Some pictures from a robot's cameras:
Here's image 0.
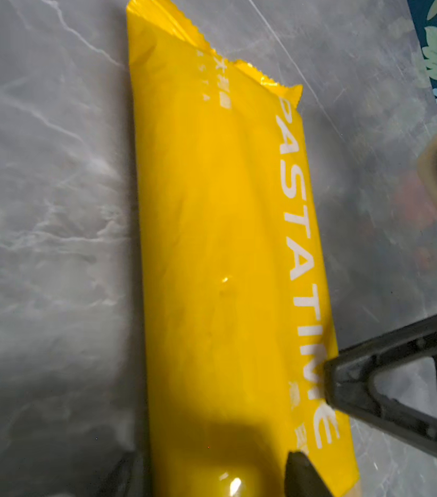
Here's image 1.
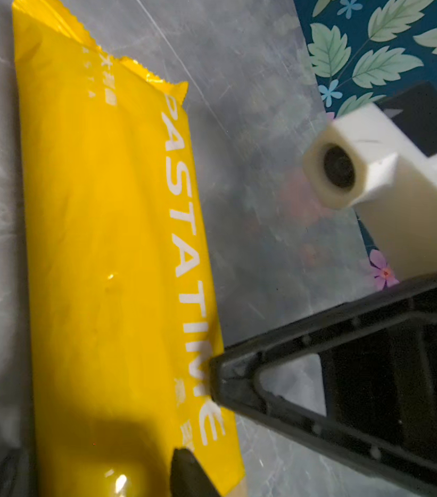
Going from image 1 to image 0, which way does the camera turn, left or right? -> Left.
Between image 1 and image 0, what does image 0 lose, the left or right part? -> Right.
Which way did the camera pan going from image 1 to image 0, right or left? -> Left.
